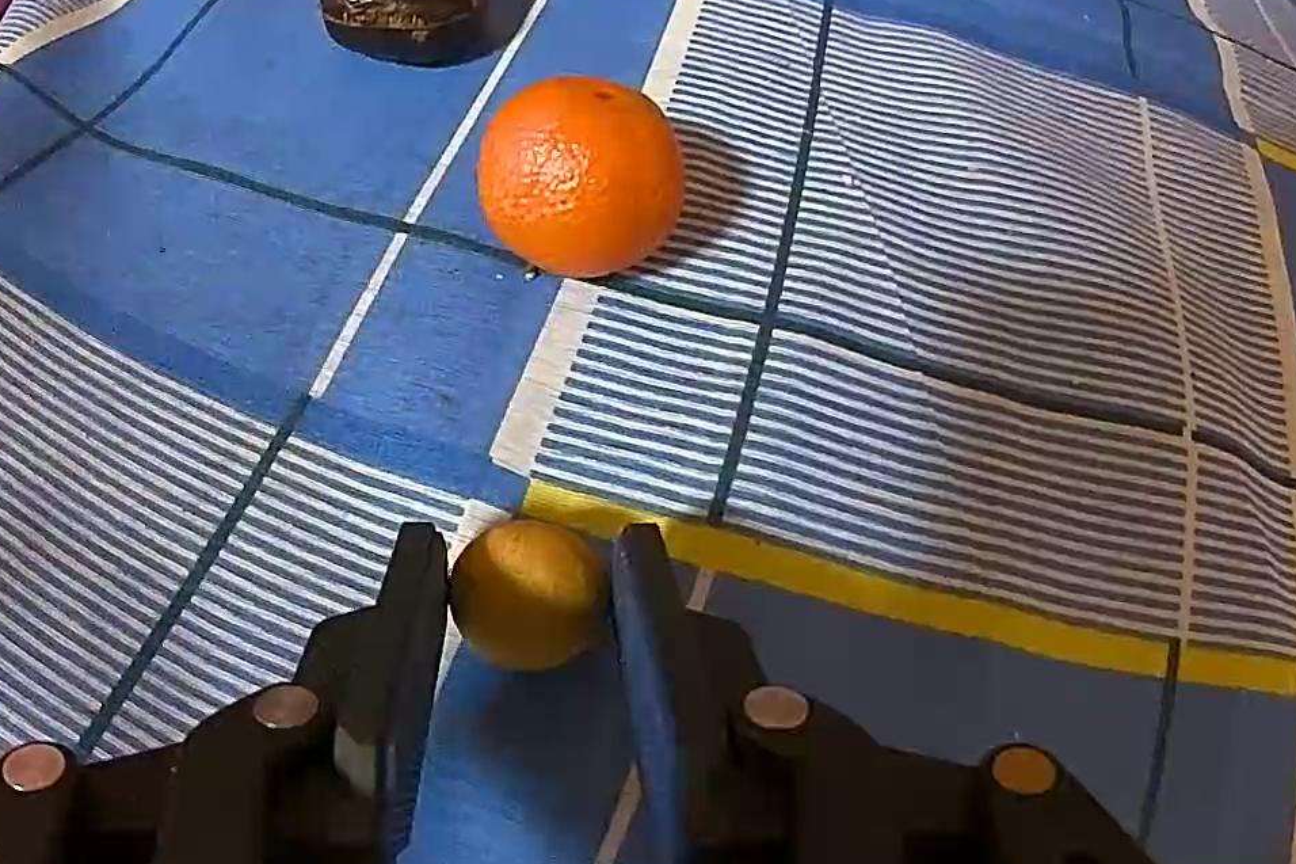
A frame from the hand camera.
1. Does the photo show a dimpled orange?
yes
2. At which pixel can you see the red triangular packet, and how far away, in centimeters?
not found
